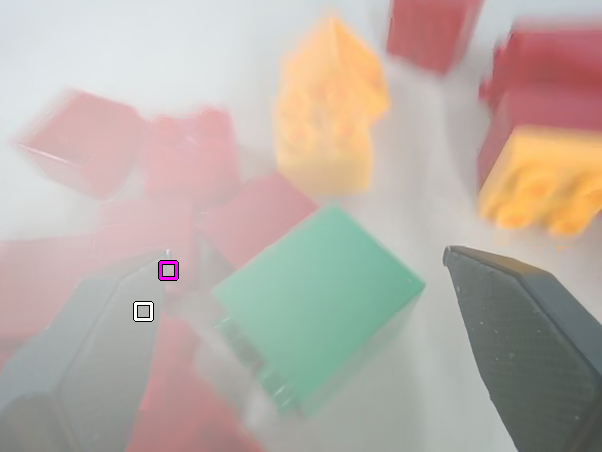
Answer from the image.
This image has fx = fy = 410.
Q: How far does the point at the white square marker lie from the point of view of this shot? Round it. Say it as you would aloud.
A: Three inches.
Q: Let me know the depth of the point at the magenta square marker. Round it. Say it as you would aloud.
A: Four inches.
